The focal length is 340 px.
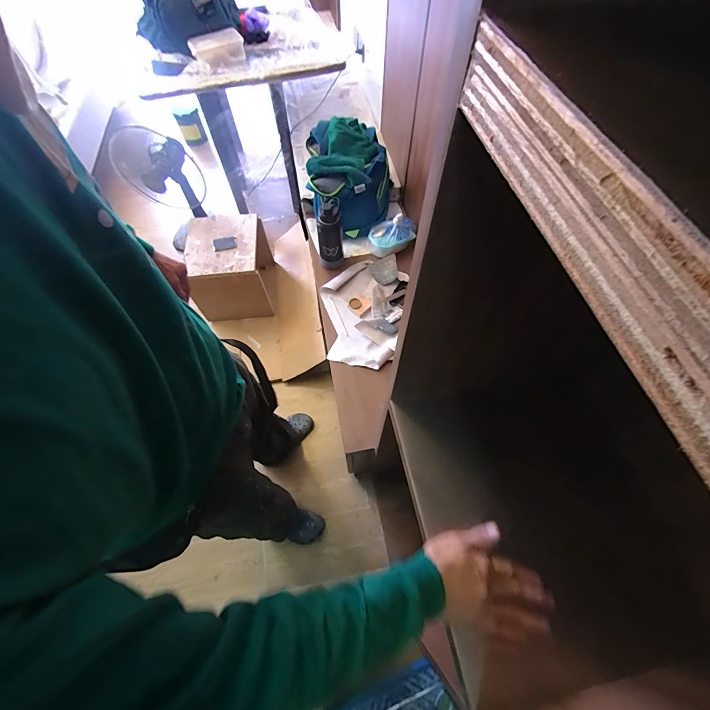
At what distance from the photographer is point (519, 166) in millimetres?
145

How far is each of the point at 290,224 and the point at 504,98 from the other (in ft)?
6.136

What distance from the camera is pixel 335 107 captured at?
1.659m

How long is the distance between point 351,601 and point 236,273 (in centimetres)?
122.2

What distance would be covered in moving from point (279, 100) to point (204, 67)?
313 mm

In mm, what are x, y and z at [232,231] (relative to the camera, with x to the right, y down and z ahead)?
(-513, -517, 1406)

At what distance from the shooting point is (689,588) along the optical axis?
39.1 centimetres

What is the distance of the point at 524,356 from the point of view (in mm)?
471

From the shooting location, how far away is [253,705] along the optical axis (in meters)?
0.254

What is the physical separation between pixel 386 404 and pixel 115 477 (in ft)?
2.768

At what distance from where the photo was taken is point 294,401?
1418 mm

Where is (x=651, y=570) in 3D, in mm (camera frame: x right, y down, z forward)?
(363, 264, 412)

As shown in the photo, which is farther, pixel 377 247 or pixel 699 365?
pixel 377 247

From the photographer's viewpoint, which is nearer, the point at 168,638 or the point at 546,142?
the point at 546,142

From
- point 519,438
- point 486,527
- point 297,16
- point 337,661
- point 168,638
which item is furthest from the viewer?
point 297,16

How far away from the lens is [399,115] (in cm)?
119.5

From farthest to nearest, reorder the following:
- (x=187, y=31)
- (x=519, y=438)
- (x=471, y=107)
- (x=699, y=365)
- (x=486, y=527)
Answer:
1. (x=187, y=31)
2. (x=519, y=438)
3. (x=486, y=527)
4. (x=471, y=107)
5. (x=699, y=365)

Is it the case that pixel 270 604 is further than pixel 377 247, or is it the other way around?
pixel 377 247

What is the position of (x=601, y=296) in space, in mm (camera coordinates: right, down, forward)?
(84, -20, 115)

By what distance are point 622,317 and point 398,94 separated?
4.514 feet

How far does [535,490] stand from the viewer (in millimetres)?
494

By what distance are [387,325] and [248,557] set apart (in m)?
0.913

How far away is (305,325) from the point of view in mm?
1453
